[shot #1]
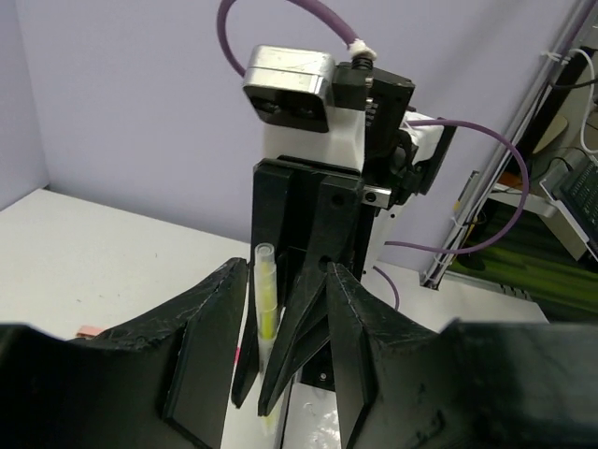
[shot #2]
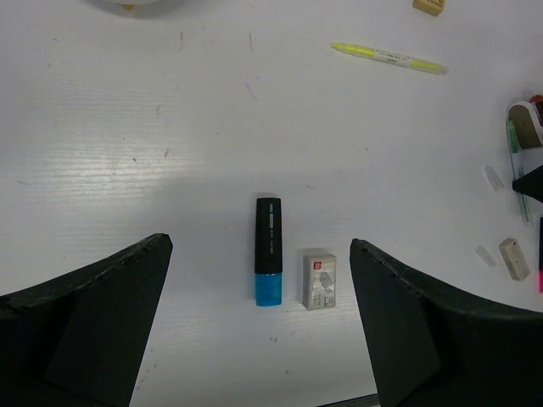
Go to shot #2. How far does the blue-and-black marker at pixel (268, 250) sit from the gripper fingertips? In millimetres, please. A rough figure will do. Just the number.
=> 171
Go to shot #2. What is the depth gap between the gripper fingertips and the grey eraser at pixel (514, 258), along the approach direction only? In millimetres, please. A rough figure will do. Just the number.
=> 136
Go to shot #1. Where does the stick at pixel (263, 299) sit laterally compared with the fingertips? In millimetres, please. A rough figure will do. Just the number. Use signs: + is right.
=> -9
